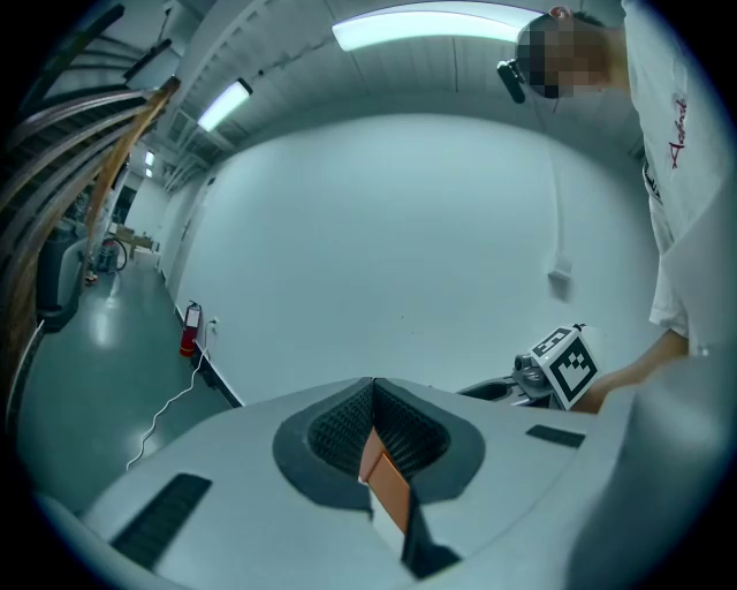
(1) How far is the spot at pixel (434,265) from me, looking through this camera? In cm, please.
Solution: 62.6
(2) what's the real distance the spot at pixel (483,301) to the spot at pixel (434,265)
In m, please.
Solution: 0.218
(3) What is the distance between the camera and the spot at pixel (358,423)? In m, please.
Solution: 0.081
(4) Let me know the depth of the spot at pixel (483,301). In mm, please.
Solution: 551
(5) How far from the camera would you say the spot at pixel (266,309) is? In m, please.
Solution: 0.855
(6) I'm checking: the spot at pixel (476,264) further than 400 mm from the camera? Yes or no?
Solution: yes
